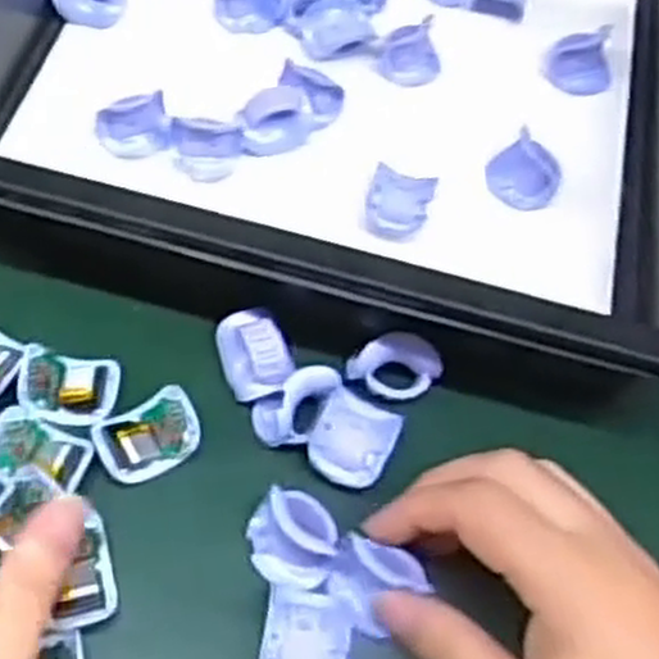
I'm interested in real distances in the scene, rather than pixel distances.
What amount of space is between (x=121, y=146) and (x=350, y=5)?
0.513 ft

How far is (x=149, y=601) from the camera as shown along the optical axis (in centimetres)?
41.3

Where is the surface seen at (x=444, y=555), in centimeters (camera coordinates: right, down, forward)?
(4.1, 8.4, 40.4)

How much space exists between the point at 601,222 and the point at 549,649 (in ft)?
0.783

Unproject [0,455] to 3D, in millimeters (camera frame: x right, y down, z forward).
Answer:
(-137, 52, 414)

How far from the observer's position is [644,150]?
1.788 feet

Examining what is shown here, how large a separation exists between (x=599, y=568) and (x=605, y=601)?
0.036 ft

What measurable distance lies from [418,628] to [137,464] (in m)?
0.126

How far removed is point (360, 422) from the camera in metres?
0.436

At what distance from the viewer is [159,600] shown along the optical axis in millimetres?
415

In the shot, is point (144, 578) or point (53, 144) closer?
point (144, 578)

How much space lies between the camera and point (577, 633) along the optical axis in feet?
1.184

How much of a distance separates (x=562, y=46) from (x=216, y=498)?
319mm

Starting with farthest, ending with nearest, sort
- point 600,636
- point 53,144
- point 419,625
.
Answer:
point 53,144
point 419,625
point 600,636

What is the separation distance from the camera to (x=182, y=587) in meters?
0.419

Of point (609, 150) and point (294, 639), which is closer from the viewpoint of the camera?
point (294, 639)

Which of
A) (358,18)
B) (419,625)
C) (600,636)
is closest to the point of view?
(600,636)

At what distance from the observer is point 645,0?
1.991ft

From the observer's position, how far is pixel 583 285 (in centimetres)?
51.1

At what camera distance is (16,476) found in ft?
1.361

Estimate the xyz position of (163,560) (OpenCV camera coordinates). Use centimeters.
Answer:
(-6.9, 9.3, 41.9)

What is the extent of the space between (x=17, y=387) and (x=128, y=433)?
51 mm

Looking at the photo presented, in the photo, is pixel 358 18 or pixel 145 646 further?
pixel 358 18
